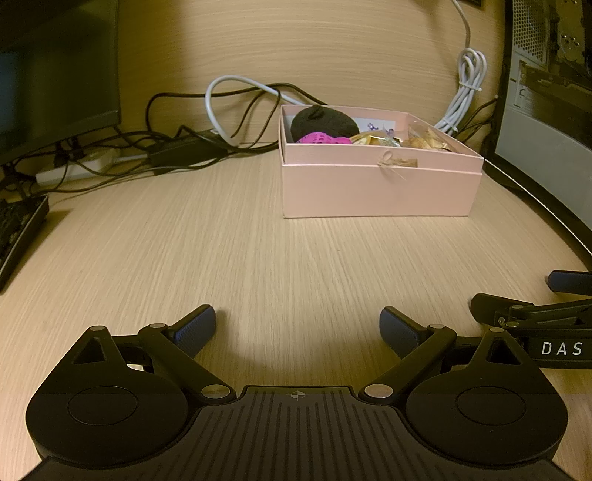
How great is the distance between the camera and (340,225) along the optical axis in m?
0.240

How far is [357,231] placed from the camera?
0.235 m

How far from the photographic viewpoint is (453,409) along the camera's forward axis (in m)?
0.050

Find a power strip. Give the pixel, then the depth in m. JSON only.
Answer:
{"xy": [73, 170], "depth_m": 0.339}

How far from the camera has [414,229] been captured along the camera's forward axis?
0.235 metres

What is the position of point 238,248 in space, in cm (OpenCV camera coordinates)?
(-4.4, 0.0, 21.6)

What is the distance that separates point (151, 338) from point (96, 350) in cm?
2.3

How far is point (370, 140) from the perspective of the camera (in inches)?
9.84

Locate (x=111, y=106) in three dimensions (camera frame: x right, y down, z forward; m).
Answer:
(-0.203, -0.157, 0.230)

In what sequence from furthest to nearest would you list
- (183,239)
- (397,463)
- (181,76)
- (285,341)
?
(181,76)
(183,239)
(285,341)
(397,463)

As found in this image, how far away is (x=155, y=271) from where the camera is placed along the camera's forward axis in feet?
0.642

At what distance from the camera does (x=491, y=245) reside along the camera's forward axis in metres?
0.218

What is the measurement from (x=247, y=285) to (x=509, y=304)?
167mm

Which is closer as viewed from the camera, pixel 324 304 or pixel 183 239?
pixel 324 304

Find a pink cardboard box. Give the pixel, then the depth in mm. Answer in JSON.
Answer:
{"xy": [381, 189], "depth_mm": 230}

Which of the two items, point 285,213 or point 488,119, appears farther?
point 488,119

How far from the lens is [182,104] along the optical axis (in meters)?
0.360

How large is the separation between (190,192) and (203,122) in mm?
163

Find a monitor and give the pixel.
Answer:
[55, 74]

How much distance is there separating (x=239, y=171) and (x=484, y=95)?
1.399 feet
